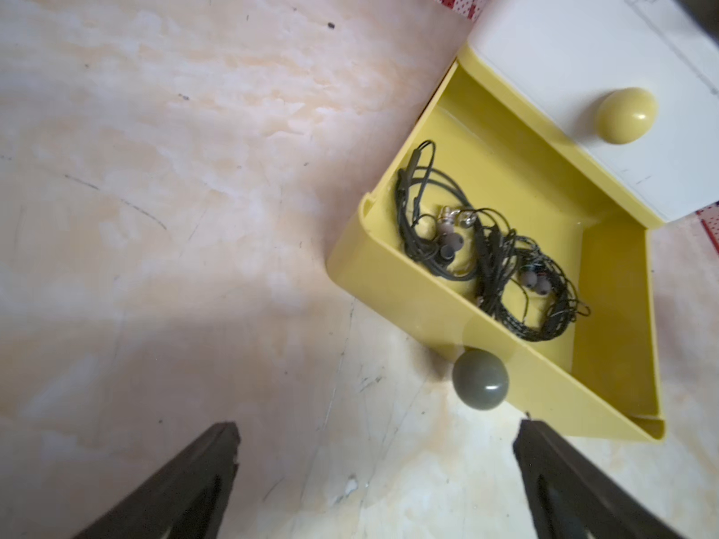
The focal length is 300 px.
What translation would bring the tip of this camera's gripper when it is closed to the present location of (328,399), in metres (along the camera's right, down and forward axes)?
(-0.021, 0.011, 0.059)

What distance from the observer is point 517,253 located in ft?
0.772

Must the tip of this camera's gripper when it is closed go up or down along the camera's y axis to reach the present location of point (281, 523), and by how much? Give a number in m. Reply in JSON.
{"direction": "down", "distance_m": 0.050}

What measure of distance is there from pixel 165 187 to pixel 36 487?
12.2cm

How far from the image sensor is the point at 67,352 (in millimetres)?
126

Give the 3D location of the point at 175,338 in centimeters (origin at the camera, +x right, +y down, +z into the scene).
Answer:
(-8.1, 2.9, 14.0)

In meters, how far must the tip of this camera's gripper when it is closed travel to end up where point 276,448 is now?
0.066

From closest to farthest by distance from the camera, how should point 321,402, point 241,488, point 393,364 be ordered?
point 241,488
point 321,402
point 393,364

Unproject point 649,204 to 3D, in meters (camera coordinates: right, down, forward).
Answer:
(0.208, -0.044, 0.205)

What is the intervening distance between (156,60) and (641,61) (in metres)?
0.278

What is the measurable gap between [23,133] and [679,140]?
350 mm

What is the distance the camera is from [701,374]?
294 millimetres

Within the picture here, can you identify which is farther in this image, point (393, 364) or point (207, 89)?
point (207, 89)

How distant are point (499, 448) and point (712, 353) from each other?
13.54 inches

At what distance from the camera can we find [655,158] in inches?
7.22

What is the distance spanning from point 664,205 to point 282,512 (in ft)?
0.959

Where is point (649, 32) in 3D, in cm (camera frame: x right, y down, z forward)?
(15.0, -11.5, 14.6)

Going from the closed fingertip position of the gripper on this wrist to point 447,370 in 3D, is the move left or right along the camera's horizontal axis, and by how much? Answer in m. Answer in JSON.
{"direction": "right", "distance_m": 0.049}

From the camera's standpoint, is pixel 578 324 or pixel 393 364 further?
pixel 578 324

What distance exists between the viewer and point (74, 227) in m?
0.142

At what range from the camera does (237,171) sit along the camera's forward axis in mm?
182

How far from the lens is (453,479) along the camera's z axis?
162mm

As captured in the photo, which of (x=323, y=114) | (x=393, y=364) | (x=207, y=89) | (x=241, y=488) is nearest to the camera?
(x=241, y=488)

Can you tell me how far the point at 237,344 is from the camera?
5.83 inches

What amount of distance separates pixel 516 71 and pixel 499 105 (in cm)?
6.0

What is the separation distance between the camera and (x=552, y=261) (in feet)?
0.786
